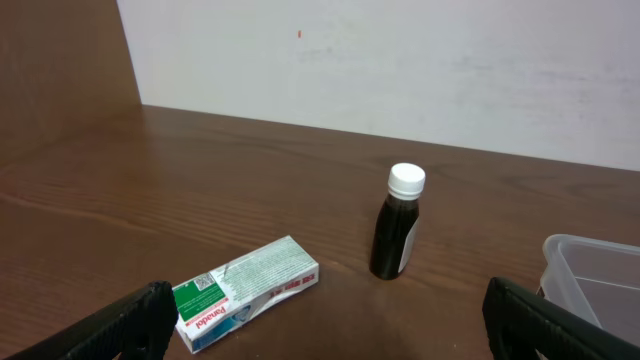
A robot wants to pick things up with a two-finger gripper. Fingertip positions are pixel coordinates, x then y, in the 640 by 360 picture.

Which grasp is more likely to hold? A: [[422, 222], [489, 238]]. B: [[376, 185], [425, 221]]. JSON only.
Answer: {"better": "B", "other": "misses"}

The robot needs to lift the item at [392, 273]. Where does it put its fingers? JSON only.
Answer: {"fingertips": [[373, 196], [431, 208]]}

